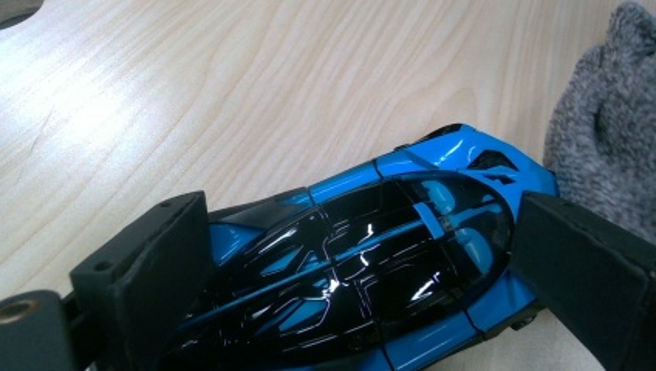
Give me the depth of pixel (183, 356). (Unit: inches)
2.9in or so.
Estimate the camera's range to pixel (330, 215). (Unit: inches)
3.8in, roughly.
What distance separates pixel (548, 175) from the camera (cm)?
Roughly 12.0cm from the viewpoint.
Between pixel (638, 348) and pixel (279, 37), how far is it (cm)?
Estimated: 19.0cm.
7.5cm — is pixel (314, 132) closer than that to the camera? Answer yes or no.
no
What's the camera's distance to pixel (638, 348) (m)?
0.058m or so.
